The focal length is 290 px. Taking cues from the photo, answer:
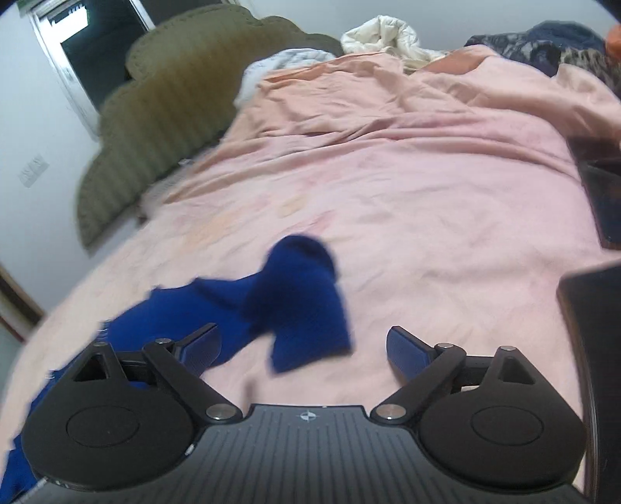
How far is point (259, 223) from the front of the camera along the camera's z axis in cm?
33.1

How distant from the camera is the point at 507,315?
129 mm

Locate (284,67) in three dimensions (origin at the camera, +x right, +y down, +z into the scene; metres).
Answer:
(-0.065, -0.527, 0.667)

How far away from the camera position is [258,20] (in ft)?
4.25

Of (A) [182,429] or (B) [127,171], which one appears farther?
(B) [127,171]

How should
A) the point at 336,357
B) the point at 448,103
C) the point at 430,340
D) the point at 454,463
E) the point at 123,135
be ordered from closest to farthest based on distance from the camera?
the point at 454,463
the point at 430,340
the point at 336,357
the point at 448,103
the point at 123,135

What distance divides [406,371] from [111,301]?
0.47 m

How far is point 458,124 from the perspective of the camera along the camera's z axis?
271 mm

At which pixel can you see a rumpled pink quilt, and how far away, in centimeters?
[408, 116], 32.0 centimeters

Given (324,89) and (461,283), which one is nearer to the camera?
(461,283)

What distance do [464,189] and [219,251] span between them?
0.27 metres

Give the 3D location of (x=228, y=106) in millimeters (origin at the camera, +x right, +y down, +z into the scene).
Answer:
(-440, -840, 1392)

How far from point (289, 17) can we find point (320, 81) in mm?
1480

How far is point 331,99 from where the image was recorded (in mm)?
521

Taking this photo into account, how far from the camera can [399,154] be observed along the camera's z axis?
0.29 m

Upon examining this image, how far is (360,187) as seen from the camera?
28.3 cm

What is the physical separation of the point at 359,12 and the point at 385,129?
6.627 feet

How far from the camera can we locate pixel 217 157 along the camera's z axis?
60.4 cm
